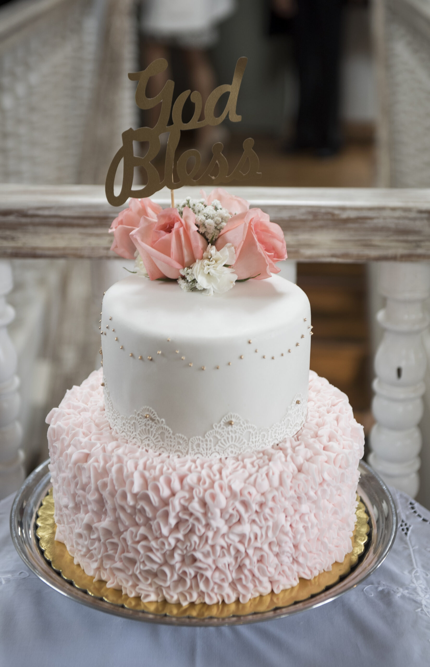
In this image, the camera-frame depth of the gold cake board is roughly 0.694 m.
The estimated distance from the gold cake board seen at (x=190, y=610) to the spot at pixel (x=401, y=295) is 0.392 m.
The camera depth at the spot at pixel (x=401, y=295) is 0.915 m.
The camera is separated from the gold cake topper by 0.704 m.
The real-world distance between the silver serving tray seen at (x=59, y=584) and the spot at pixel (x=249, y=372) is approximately 0.223 m.
